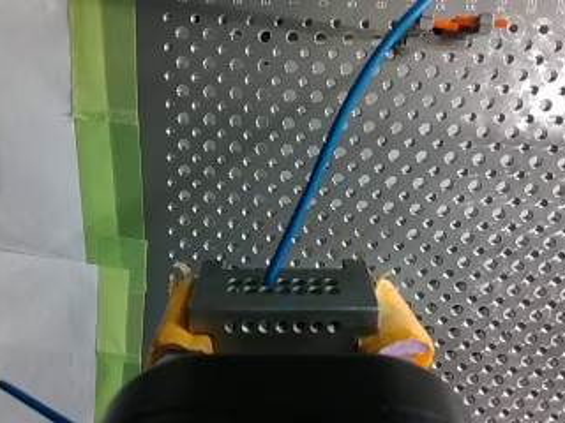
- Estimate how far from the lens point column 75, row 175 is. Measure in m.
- 0.422m
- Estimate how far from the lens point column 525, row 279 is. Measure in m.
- 0.414m
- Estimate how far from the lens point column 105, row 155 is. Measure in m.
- 0.416m
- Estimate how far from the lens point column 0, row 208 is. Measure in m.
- 0.437m
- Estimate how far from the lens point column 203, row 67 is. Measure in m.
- 0.393m
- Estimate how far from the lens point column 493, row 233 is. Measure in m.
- 0.407m
